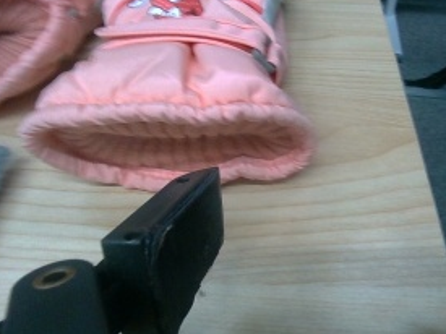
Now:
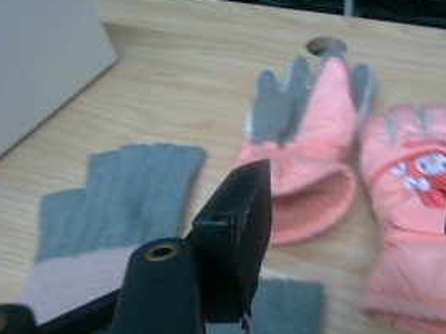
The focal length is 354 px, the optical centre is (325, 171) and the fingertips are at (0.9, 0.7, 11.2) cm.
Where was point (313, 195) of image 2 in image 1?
[2, 37]
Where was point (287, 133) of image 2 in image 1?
out of view
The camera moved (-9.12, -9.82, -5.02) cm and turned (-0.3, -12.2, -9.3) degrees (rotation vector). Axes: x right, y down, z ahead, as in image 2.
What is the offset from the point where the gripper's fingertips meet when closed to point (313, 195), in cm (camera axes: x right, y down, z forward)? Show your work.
Match in image 1: (2, 37)
Lens distortion: small
With the camera's turn undone = (2, 37) rotated by (0.3, 12.2, 9.3) degrees = (139, 16)
Parallax in y = 16 − 195 = -179 px
Pixels from centre = 16 − 171 = -155 px
Depth = (focal length × move down − pixels from centre × move ahead) ÷ parallax = (354 × (-9.82) − (-155) × (-5.02)) ÷ (-179) = (-3476.28 − 778.1) ÷ (-179) = -4254.38 ÷ (-179) = 23.8 cm
Right of the camera = (x − centre x) × depth ÷ focal length = (313 − 325) × 23.8 ÷ 354 = -0.8 cm
Down from the camera = (y − centre y) × depth ÷ focal length = (195 − 171) × 23.8 ÷ 354 = 1.6 cm
From the fingertips = (right, down, depth) − fingertips = (-0.8, 1.6, 23.8) − (0.9, 0.7, 11.2) = (-1.7, 0.9, 12.6) cm
If I closed now, would that point be between the fingertips? no
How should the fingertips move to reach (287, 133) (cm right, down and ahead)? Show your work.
Match in image 1: out of view, so can't triangulate
Estimated depth ≈ 26.9 cm
Right of the camera = (x − centre x) × depth ÷ focal length = (287 − 325) × 26.9 ÷ 354 = -2.9 cm
Down from the camera = (y − centre y) × depth ÷ focal length = (133 − 171) × 26.9 ÷ 354 = -2.9 cm
From the fingertips = (right, down, depth) − fingertips = (-2.9, -2.9, 26.9) − (0.9, 0.7, 11.2) = (-3.8, -3.6, 15.7) cm
If I closed now, would that point be between the fingertips? no
